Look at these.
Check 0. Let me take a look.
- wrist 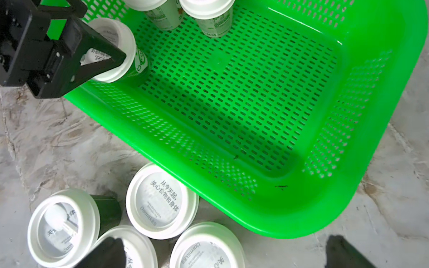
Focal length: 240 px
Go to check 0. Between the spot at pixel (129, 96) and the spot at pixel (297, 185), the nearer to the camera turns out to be the spot at pixel (297, 185).
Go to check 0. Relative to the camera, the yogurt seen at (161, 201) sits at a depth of 25 cm.
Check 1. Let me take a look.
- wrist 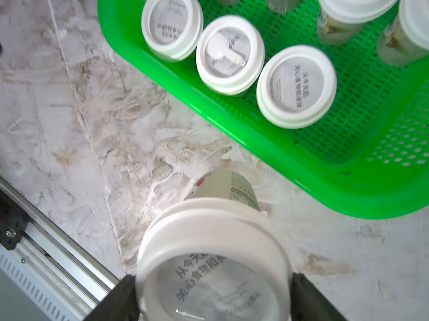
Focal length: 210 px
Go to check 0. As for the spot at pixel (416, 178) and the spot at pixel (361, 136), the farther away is the spot at pixel (416, 178).
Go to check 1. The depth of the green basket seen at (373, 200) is 17 cm.
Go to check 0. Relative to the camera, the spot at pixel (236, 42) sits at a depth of 33 cm.
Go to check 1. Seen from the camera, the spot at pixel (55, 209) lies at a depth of 37 cm.
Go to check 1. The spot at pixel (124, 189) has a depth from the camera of 34 cm.
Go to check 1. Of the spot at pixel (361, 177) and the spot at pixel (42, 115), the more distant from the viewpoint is the spot at pixel (42, 115).
